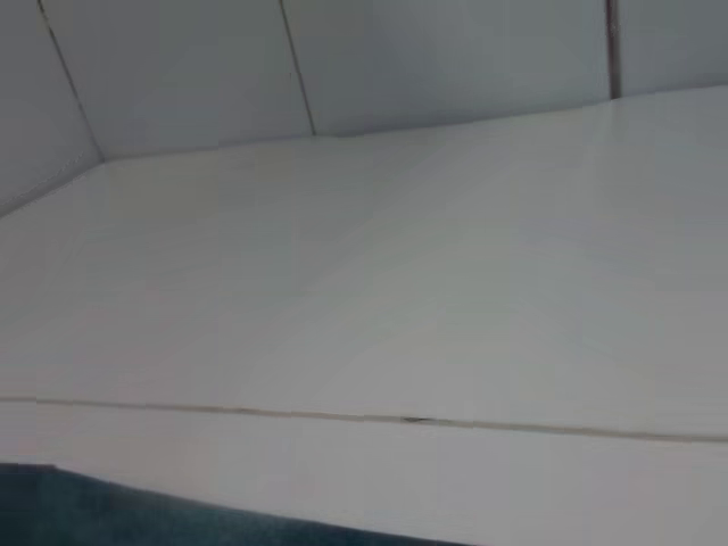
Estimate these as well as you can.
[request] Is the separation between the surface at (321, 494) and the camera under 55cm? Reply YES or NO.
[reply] YES.
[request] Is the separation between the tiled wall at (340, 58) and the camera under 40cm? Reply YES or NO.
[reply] NO.
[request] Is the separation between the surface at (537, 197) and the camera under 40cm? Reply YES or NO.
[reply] NO.
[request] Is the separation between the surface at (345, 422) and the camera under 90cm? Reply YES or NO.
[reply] YES.
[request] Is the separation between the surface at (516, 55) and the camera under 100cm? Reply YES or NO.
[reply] YES.
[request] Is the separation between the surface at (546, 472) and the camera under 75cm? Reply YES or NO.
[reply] YES.
